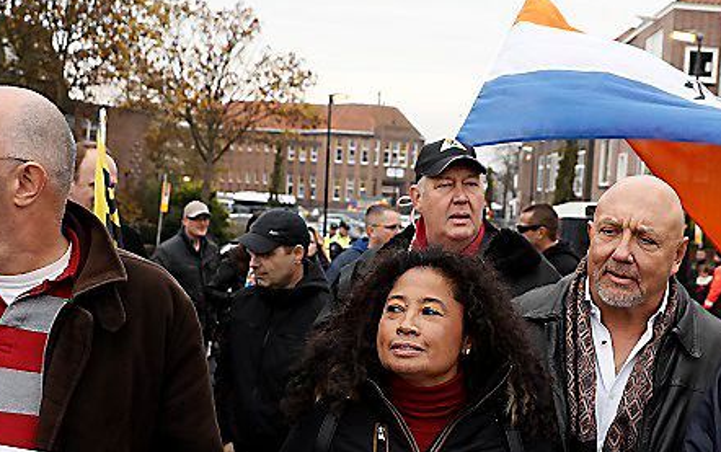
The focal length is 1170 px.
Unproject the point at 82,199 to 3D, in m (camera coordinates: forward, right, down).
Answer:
(6.01, -1.42, -0.13)

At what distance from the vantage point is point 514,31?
4897mm

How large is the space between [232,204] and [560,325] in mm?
64674

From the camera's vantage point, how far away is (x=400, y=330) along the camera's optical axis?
324 cm

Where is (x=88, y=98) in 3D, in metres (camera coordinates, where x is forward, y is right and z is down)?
(25.75, -5.92, -2.77)

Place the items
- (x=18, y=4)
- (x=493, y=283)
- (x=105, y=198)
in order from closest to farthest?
(x=493, y=283) → (x=105, y=198) → (x=18, y=4)

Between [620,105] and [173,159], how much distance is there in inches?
1737

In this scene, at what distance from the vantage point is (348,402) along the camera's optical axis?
3.26 m

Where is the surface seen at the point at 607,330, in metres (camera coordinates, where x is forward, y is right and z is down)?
(3.76, 0.80, 0.34)

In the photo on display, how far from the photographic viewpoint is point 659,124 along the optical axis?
4.25 metres

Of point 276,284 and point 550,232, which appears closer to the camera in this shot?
point 276,284

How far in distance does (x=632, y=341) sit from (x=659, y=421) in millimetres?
318

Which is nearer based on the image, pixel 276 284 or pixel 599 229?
pixel 599 229

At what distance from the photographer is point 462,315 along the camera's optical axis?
11.0 ft

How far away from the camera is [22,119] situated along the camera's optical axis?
2.97 meters

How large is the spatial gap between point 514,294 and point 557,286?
3.08ft

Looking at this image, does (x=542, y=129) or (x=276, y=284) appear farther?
(x=276, y=284)

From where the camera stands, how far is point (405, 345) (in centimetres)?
321

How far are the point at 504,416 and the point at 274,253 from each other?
3071 millimetres

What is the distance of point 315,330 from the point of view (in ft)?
12.4

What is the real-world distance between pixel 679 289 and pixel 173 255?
7348mm

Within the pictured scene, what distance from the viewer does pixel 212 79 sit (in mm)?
41264

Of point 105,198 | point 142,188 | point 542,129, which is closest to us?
point 542,129
